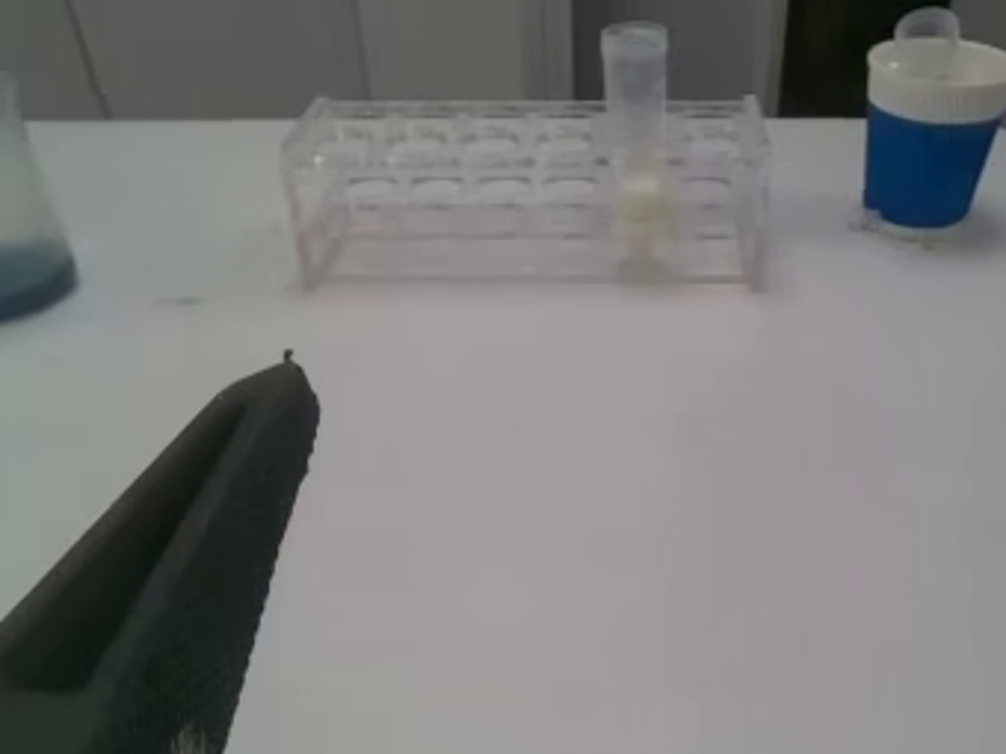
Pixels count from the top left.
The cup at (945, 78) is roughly 0.07 meters across.
